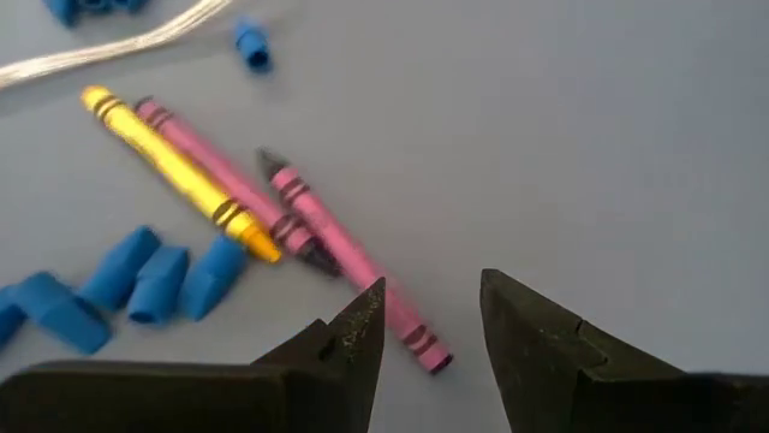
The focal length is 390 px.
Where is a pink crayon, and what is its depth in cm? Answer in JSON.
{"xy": [362, 271], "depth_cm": 11.9}
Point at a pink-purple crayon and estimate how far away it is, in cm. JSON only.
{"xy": [290, 232], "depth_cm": 12.2}
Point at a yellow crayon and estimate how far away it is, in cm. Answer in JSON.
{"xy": [218, 205], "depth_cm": 12.2}
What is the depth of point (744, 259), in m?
0.143
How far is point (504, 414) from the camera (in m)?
0.112
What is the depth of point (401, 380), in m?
0.113
